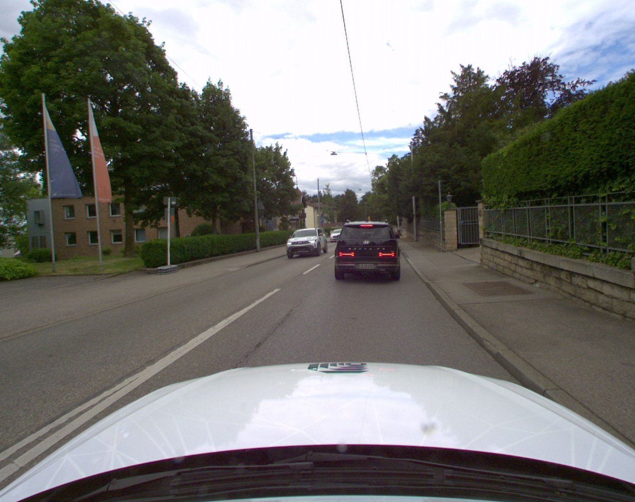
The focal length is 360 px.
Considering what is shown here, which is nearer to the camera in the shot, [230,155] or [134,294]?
[134,294]

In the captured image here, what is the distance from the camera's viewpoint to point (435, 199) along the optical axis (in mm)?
19675

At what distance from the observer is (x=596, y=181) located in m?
5.26

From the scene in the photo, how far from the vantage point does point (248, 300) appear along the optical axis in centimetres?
787

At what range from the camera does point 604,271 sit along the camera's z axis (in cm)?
491

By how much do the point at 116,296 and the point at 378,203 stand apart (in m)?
58.5

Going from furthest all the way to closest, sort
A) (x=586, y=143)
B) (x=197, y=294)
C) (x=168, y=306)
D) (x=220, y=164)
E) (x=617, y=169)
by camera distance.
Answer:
1. (x=220, y=164)
2. (x=197, y=294)
3. (x=168, y=306)
4. (x=586, y=143)
5. (x=617, y=169)

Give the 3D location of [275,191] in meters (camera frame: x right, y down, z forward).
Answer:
(-4.05, -5.84, 35.48)

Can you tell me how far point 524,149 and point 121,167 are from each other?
63.3 ft

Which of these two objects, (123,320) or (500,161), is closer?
(123,320)

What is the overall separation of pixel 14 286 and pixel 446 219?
679 inches

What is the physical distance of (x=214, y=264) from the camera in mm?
18303

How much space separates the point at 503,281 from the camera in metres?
8.20

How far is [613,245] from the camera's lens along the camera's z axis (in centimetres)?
497

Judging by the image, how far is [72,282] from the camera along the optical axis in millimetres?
13266

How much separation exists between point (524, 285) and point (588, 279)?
7.23 ft

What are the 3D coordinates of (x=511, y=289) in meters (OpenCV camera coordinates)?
(3.99, 0.76, 7.31)

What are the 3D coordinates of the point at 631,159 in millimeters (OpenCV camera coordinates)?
(3979, -1148, 4318)

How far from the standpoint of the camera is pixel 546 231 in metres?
6.95

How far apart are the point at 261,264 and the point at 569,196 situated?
13801 millimetres

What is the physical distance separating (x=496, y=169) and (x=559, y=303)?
14.7 ft

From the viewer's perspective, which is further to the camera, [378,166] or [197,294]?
[378,166]

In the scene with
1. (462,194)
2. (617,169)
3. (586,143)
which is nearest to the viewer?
(617,169)
